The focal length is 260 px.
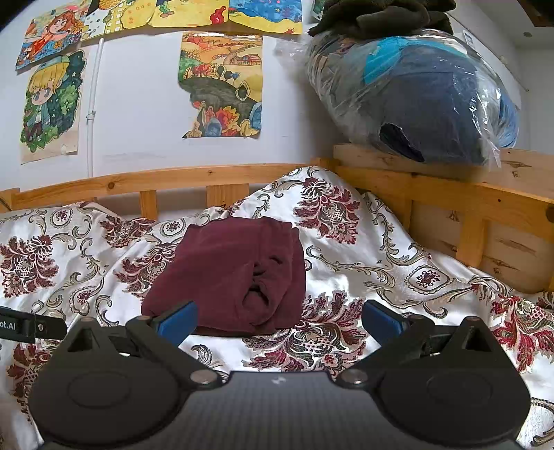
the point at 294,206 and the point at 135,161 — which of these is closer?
the point at 294,206

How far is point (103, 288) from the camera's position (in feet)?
1.22

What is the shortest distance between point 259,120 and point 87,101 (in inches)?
22.82

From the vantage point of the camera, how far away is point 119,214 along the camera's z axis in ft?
2.09

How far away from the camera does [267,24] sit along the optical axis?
0.63 meters

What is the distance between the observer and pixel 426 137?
34.6 centimetres

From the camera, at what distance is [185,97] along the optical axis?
655mm

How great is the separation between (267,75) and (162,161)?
42.7cm

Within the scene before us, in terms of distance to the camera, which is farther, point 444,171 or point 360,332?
point 444,171

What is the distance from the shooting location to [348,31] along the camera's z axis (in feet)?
1.55

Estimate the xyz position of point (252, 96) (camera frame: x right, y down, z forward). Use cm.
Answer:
(-8.9, -45.5, 71.7)

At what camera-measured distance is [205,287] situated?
1.137 ft

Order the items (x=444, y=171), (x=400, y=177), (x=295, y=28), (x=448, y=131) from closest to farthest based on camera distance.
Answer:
(x=448, y=131)
(x=444, y=171)
(x=400, y=177)
(x=295, y=28)

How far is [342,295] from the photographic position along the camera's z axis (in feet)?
1.14

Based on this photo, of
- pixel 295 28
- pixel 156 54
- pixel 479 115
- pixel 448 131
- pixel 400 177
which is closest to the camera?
pixel 479 115

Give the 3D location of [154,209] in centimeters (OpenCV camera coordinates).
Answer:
(-35.3, -8.9, 65.9)

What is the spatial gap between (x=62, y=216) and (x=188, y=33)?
0.67 meters

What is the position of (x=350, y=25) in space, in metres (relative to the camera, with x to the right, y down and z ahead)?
(0.175, -0.544, 0.459)

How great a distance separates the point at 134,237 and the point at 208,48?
0.62m

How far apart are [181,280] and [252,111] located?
1.974 feet

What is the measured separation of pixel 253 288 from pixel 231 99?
0.63 metres

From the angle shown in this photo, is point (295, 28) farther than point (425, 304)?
Yes

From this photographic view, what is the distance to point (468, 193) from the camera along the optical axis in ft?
1.15
